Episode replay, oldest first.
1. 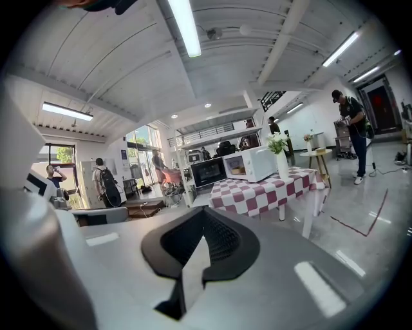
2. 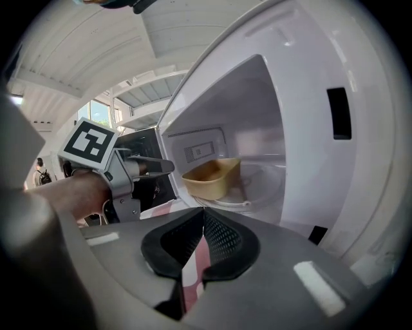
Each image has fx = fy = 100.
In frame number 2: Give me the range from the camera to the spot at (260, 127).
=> 0.29 metres.
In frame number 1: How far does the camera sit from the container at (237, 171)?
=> 0.90 metres.
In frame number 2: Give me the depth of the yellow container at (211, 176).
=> 0.30 metres.
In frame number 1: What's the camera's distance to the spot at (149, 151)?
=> 5.54 metres.
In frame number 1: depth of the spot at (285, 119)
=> 3.93 metres.
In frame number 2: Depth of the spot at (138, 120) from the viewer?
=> 1.07 metres.
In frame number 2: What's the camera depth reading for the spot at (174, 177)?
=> 0.29 metres.
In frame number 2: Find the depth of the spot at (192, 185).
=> 0.20 metres.
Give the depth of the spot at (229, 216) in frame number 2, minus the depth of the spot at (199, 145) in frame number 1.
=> -2.14 metres.
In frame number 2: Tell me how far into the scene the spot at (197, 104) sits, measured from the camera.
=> 0.11 metres.
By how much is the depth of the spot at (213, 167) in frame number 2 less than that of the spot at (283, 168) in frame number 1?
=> 0.24 metres.
